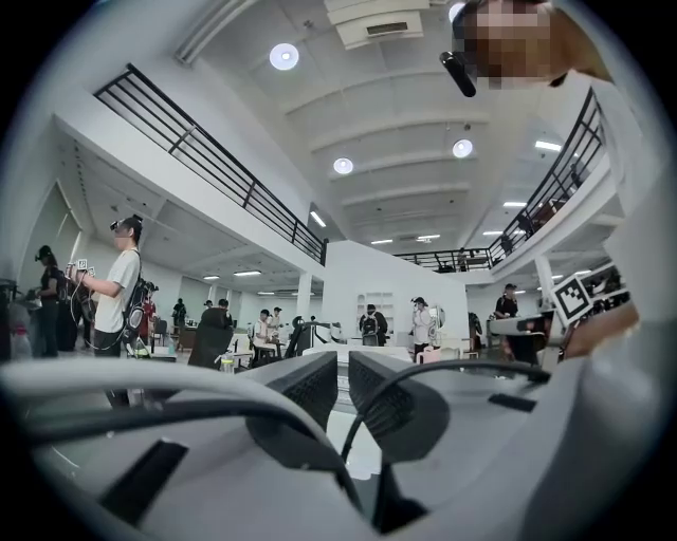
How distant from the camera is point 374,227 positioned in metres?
8.019

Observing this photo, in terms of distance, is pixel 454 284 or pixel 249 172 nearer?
pixel 249 172

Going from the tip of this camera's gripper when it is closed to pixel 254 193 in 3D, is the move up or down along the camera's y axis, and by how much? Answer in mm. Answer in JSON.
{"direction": "up", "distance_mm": 1660}

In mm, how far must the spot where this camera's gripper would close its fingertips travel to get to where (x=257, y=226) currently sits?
3104

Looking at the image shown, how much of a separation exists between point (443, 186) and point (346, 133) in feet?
13.714

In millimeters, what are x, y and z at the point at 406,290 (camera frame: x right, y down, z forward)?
(1718, 509, 3949)

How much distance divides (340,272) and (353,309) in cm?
122.5

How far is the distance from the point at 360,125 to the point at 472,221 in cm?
600.3

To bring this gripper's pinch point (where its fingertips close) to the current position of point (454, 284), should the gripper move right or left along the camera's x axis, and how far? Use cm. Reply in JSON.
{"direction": "right", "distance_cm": 299.5}

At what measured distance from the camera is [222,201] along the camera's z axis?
6.507ft

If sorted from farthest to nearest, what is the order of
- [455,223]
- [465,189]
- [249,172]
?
[455,223] > [465,189] > [249,172]

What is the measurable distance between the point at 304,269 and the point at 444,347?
404.5cm

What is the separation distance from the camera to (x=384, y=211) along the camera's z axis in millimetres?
6929

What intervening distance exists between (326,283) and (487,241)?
868.8 centimetres

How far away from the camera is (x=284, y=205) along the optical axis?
11.481 feet

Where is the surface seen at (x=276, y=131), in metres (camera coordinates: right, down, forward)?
(-1.658, -3.612, 3.175)

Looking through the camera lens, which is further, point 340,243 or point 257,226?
point 340,243

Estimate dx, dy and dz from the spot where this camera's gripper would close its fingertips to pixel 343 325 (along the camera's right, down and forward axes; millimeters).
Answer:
(62, 1458, 4076)

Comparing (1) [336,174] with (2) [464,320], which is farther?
(1) [336,174]

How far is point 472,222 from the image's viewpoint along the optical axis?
18.820 ft

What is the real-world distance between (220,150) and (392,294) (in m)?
4.795

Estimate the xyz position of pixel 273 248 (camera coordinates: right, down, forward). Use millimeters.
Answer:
(-1352, -438, 3047)

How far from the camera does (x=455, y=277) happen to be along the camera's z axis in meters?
4.779

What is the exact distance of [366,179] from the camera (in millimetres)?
5577

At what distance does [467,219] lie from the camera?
19.767 feet

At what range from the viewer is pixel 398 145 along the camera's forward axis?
418.5 cm

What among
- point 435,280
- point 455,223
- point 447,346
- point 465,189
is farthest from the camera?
point 455,223
